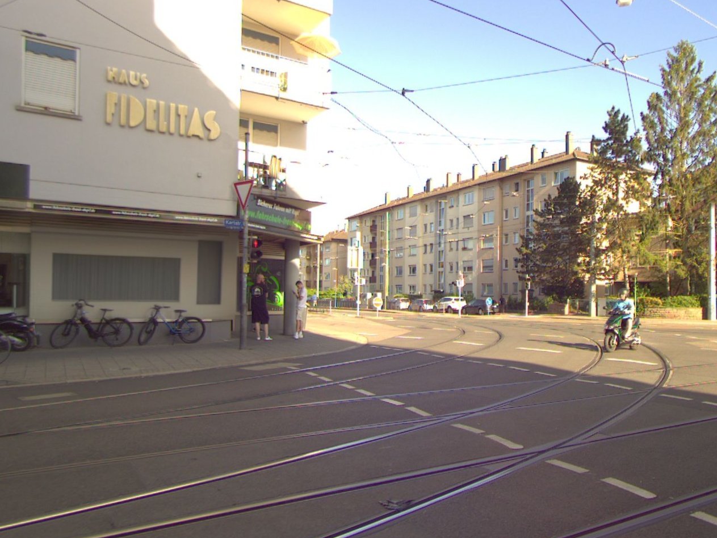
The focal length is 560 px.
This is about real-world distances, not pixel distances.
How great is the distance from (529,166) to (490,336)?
46724mm

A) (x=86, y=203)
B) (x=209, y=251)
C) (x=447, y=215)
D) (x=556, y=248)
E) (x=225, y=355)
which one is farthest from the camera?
(x=447, y=215)

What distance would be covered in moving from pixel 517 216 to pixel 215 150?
5166cm

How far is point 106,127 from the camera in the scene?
13.4 meters

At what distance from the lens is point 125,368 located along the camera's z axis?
408 inches

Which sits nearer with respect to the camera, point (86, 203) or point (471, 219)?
point (86, 203)

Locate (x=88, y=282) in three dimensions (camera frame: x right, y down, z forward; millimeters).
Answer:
(-6692, 342, 14568)

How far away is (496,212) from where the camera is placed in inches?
2522

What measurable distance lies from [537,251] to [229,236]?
154ft

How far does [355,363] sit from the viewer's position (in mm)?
10575

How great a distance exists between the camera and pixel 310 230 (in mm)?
18279

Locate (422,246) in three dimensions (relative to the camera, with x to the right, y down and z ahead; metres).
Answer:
(9.14, -3.02, 79.37)

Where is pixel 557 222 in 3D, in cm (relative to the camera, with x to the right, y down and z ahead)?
(2026, -454, 5563)

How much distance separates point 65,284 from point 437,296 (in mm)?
47240

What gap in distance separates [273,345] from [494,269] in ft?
175

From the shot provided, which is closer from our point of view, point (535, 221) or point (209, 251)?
point (209, 251)

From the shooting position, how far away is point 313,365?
10341 mm

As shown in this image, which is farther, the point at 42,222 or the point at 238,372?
the point at 42,222

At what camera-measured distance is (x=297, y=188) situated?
16.5 meters

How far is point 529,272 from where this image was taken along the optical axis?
51.0 metres

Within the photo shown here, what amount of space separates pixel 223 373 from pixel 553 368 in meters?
5.78

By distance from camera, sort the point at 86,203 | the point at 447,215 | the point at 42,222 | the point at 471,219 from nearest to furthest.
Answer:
1. the point at 86,203
2. the point at 42,222
3. the point at 471,219
4. the point at 447,215

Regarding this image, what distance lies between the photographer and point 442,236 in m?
74.3
